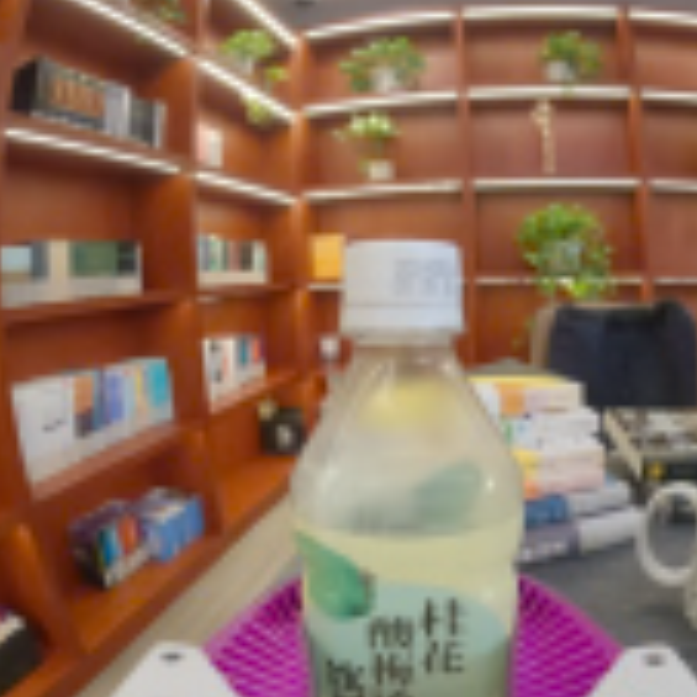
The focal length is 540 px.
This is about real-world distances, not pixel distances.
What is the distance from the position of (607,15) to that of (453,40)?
0.777 metres

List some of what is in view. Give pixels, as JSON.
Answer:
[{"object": "water bottle", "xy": [410, 595]}]

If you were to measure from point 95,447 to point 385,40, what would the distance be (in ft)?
7.449

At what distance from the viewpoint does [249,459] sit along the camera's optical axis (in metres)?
2.593

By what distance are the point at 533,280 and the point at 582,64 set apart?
40.99 inches

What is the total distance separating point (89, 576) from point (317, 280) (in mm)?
1687

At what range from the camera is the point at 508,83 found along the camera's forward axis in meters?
2.275

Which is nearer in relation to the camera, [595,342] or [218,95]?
[595,342]

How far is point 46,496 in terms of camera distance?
1.126 metres

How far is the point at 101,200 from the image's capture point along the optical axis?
5.409ft

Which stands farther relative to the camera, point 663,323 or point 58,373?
point 58,373

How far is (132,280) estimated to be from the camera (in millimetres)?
1688

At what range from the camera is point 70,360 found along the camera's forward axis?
1529 mm

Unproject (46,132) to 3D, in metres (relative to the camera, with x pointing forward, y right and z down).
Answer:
(1.089, -0.758, -0.523)

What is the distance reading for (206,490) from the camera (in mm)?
1884

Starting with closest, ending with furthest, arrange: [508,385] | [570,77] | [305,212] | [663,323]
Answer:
1. [508,385]
2. [663,323]
3. [570,77]
4. [305,212]

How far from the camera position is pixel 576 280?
212.6cm

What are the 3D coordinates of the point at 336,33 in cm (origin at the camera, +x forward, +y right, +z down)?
(236.8, -10.2, -156.8)
